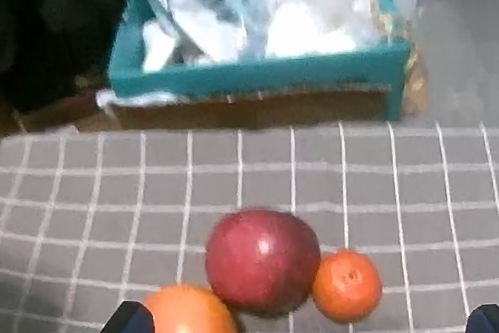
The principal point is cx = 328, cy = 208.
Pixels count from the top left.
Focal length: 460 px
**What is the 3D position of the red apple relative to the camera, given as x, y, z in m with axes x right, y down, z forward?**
(-0.027, 0.040, 0.252)

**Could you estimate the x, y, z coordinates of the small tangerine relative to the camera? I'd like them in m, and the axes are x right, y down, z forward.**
(0.021, 0.056, 0.272)

